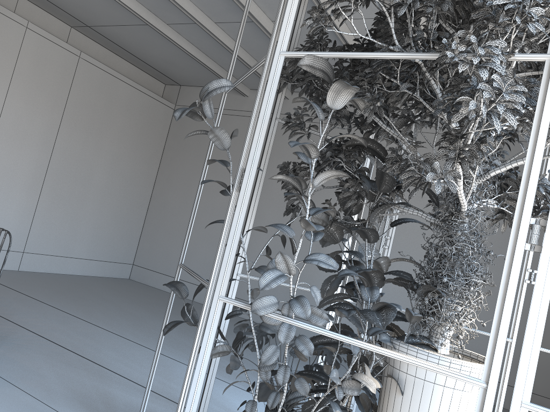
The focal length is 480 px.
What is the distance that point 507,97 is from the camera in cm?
156

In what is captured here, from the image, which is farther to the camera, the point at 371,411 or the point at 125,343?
the point at 125,343

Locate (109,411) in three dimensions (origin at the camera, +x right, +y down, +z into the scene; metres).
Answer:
(-1.16, 1.45, 3.36)

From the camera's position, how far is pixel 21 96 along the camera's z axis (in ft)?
24.4

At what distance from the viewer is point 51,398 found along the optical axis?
10.9 feet

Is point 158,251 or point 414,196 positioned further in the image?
point 158,251

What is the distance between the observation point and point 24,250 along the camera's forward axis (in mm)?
7934

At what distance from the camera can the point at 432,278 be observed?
2490mm

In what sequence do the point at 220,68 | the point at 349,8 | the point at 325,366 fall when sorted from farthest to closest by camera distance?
the point at 220,68 > the point at 349,8 > the point at 325,366

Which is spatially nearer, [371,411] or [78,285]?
[371,411]

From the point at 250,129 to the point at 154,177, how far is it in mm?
8439

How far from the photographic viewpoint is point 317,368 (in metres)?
2.94

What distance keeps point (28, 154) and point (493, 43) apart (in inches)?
304

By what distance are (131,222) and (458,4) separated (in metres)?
8.50

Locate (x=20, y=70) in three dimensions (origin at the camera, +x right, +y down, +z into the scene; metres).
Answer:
(-3.94, -2.10, 7.36)

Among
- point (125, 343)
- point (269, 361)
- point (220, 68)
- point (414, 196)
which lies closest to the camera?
point (269, 361)

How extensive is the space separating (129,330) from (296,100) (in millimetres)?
4685

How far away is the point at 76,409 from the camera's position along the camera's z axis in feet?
10.7

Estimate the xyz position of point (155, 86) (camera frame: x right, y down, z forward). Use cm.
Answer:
(-261, -262, 1041)

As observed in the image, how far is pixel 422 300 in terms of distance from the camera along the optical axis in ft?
7.84

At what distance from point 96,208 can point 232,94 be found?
11.4 feet

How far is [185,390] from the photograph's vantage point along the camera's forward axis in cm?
206

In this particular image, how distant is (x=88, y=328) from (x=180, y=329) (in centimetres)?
140
